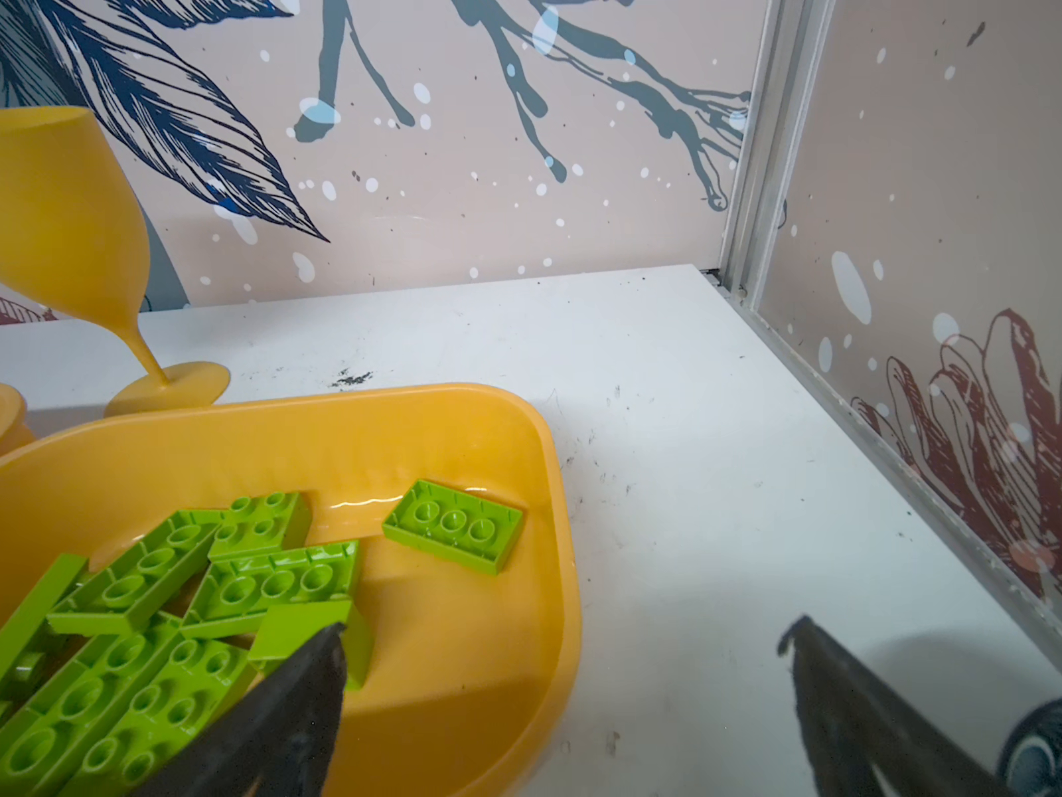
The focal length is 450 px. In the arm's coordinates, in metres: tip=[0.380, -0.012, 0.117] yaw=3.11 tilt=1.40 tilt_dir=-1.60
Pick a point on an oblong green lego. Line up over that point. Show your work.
Oblong green lego: at (56, 728)
Spot straight below the gripper: (566, 723)
Error right in the picture ~ -0.182 m
Error up in the picture ~ 0.017 m
Picture right, in the arm's axes = (cos(yaw), sin(yaw)) = (cos(3.11), sin(3.11)) = (-1.000, 0.032)
Picture up, in the arm's axes = (-sin(yaw), cos(yaw)) = (-0.032, -1.000)
Move = error right * picture right + error up * picture up = -0.182 * (-1.000, 0.032) + 0.017 * (-0.032, -1.000) = (0.181, -0.023) m
New position = tip + move = (0.380, -0.012) + (0.181, -0.023) = (0.561, -0.035) m
Length of the move = sqrt(0.181**2 + (-0.023)**2) = 0.182 m
Already lined up (within 0.02 m)? 0.182 >= 0.02, so no
